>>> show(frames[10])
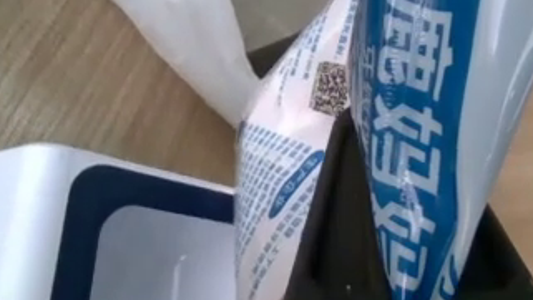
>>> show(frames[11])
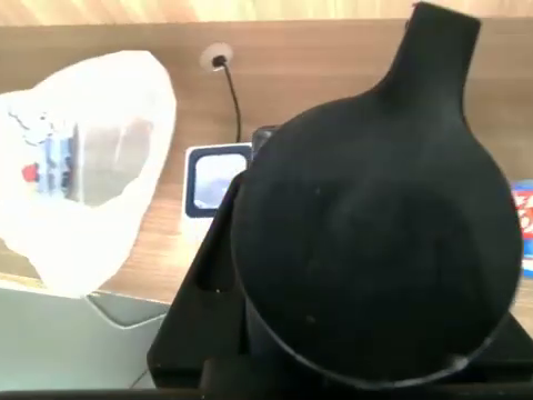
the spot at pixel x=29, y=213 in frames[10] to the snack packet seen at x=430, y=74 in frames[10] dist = 13.9 cm
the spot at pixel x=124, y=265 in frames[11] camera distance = 50.6 cm
